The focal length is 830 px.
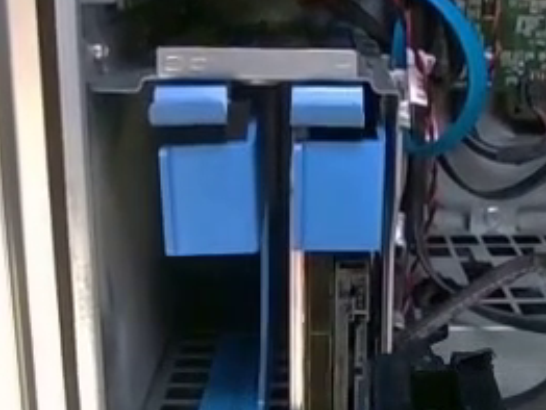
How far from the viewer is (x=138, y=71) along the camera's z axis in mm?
186

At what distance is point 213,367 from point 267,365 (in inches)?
1.64

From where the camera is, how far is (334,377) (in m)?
0.208

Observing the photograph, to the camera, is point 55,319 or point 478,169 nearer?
point 478,169

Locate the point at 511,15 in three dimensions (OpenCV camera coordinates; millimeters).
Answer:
(91, -72, 304)

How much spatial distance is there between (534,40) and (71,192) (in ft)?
0.661

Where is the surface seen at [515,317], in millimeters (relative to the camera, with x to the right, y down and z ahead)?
(78, 36, 262)

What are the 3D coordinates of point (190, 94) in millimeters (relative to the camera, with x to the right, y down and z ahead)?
(-18, -24, 181)

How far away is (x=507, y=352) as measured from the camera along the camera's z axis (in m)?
0.255

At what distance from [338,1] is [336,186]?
0.093 m

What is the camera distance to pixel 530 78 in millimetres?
309

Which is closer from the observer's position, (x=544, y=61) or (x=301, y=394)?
(x=301, y=394)

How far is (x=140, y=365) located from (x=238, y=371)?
3.7 centimetres

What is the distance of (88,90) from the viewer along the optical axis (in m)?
0.177

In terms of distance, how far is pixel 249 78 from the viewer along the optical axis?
0.595ft

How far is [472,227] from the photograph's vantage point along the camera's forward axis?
1.109ft

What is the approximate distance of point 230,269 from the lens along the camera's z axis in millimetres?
334

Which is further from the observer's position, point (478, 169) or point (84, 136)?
point (478, 169)

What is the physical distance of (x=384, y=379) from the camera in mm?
137

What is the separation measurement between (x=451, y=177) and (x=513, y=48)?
2.35 inches

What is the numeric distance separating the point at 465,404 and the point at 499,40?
212 millimetres

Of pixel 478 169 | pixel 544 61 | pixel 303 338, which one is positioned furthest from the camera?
pixel 478 169

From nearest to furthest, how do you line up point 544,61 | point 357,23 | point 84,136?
1. point 84,136
2. point 357,23
3. point 544,61
